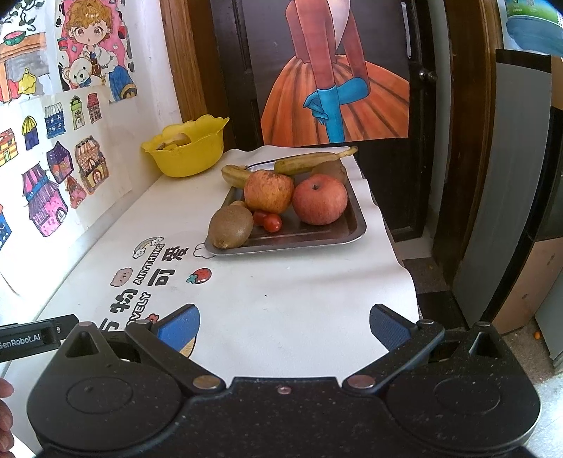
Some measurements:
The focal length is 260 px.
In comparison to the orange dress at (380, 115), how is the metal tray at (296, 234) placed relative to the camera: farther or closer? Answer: closer
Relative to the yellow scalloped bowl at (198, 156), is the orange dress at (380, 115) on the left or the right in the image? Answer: right
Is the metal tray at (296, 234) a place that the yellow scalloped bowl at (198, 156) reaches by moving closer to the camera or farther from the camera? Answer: closer
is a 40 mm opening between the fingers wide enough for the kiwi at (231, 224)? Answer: no
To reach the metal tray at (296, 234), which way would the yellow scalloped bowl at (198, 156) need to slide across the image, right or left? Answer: right
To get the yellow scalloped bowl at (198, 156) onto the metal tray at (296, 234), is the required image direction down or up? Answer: down
